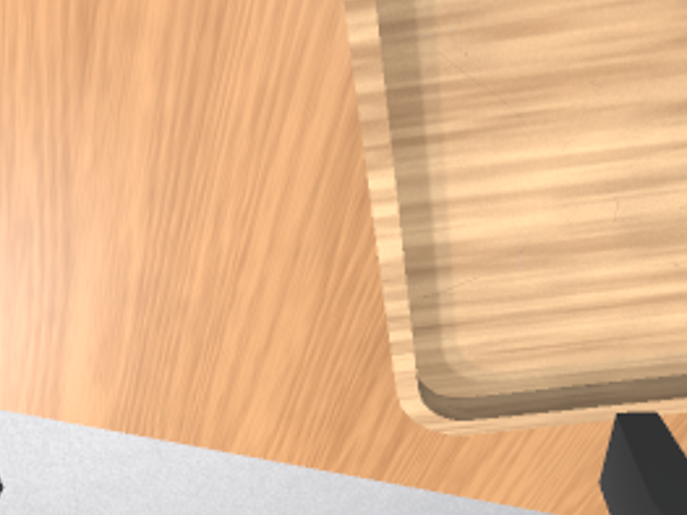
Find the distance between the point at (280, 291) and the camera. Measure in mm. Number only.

216

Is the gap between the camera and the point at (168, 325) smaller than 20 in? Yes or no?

yes

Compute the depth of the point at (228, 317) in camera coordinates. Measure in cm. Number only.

22.1

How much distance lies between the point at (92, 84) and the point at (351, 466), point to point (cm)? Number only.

15.4

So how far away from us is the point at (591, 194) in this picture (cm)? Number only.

19.6

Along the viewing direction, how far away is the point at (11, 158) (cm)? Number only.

19.1

